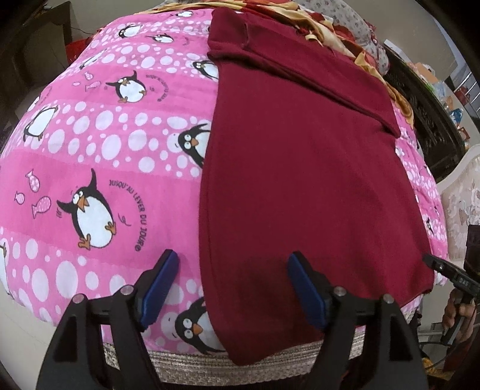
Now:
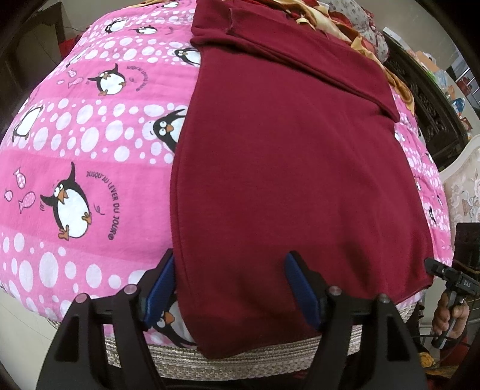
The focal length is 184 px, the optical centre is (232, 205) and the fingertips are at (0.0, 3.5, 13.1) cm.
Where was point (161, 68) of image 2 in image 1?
[181, 80]
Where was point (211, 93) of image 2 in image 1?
[232, 109]
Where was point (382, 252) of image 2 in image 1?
[383, 259]
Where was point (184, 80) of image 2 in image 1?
[204, 94]
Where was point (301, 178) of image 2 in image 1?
[314, 194]
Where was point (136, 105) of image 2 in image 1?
[159, 116]
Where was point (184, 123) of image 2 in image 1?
[209, 139]
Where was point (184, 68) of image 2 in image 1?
[203, 81]
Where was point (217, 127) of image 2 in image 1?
[239, 144]
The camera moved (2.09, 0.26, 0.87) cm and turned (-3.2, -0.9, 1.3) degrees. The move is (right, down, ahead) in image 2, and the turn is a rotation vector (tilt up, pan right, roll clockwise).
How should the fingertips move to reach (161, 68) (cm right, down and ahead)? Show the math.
Same point in image 1: (181, 80)
Lens distortion: too large to triangulate
Depth by eye ≈ 15.7 cm
Right of the camera ≈ -8.1 cm
Down from the camera ≈ -15.7 cm
Offset = (right, down, depth) - fingertips = (-8.1, -15.7, 15.7) - (0.0, 3.5, 13.1) = (-8.1, -19.2, 2.6) cm
Between the fingers? no
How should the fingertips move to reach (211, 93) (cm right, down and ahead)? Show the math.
Same point in image 1: (232, 109)
Lens distortion: too large to triangulate
Depth by eye ≈ 15.7 cm
Right of the camera ≈ -2.0 cm
Down from the camera ≈ -11.0 cm
Offset = (right, down, depth) - fingertips = (-2.0, -11.0, 15.7) - (0.0, 3.5, 13.1) = (-2.0, -14.5, 2.6) cm
Between the fingers? no
